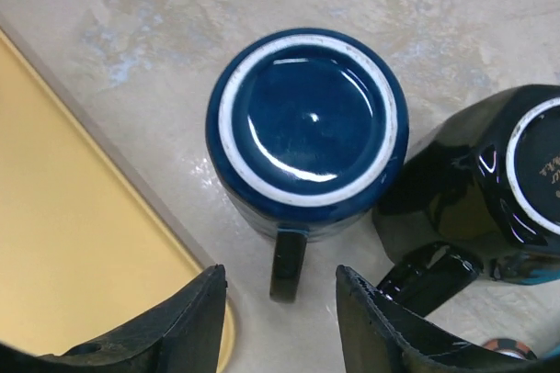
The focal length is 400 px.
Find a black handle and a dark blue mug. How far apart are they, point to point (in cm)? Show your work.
Black handle: pixel (437, 270), depth ≈ 16.1 cm
Dark blue mug: pixel (306, 118), depth ≈ 15.8 cm
Gap across the image ≈ 8.1 cm
Depth gap = 16.1 - 15.8 = 0.3 cm
Straight-line distance = √(gap across the image² + depth gap²) = √(8.1² + 0.3²) = 8.1 cm
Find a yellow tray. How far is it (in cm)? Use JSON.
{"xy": [33, 253], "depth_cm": 23.5}
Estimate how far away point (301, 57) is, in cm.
15.9
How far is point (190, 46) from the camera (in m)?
0.25
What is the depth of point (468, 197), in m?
0.14
